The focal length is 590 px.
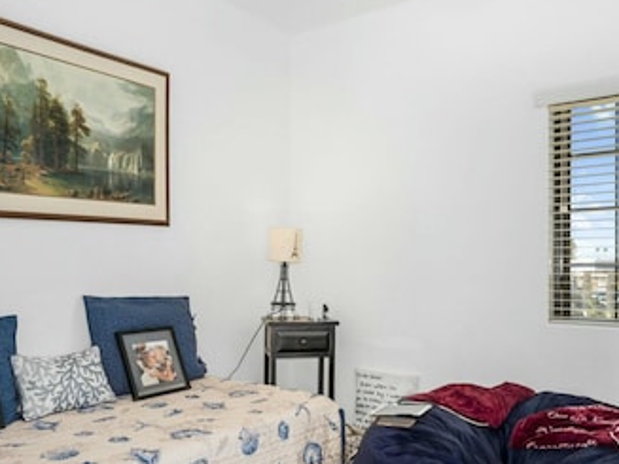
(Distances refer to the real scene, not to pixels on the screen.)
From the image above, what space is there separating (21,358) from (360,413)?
7.02ft

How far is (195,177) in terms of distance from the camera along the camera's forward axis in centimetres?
360

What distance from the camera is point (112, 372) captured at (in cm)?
283

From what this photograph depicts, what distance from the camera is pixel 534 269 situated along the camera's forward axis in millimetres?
3187

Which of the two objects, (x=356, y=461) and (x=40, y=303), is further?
(x=40, y=303)

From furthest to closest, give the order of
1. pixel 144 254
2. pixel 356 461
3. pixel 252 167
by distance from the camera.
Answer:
pixel 252 167 → pixel 144 254 → pixel 356 461

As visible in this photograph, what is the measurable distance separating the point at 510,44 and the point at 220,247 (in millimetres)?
2101

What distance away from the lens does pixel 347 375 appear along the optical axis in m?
3.92

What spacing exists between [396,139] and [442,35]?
0.68 m

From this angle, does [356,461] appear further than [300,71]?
No

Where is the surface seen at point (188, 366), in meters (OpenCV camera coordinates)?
(-0.64, 0.71, 3.09)

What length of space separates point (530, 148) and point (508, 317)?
950 mm

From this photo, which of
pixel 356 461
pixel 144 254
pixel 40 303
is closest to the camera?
pixel 356 461

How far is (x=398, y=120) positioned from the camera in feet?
12.5

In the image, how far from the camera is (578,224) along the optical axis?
313 centimetres

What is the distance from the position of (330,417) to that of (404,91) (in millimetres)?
2132

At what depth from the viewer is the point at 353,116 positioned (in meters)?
4.00

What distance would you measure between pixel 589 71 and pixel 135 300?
268 cm

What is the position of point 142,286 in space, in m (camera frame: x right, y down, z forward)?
(-0.92, 0.31, 3.25)

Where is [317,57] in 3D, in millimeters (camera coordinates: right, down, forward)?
(58, -1231, 4221)

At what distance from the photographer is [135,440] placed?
6.81ft

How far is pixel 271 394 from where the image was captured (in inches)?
110
